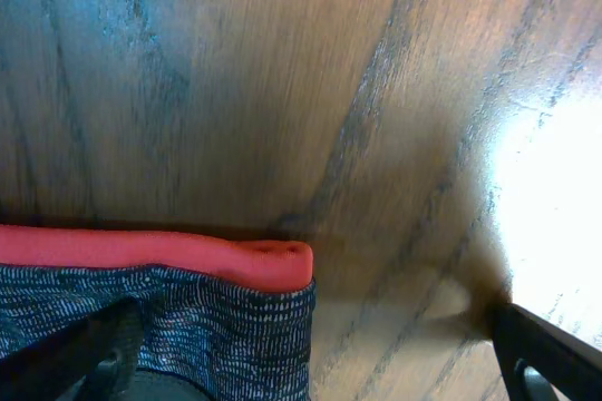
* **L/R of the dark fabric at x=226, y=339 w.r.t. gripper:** Left
